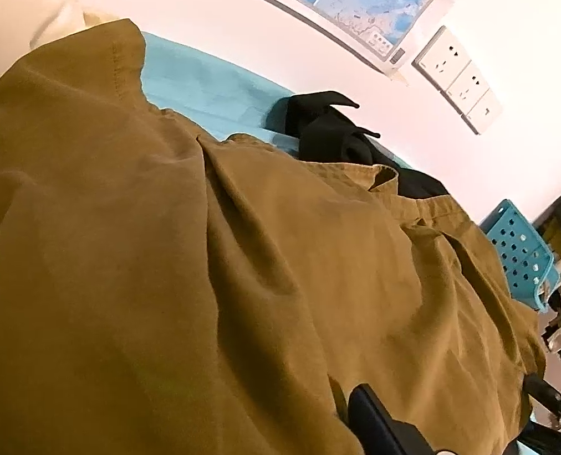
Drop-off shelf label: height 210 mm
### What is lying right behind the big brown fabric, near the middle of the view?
A bunched-up black item is right behind the brown fabric.

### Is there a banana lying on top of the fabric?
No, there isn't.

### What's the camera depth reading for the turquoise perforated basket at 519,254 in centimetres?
75.7 centimeters

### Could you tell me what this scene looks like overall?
A large piece of rumpled brownish fabric fills most of the view, with something black bunched up behind it. The background has pale blue and white surfaces, and a turquoise item with holes shows at the right. Dark mechanical-looking parts poke in along the lower edge.

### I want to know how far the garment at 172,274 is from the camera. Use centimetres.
8.2 centimeters

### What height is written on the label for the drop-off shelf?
210 mm

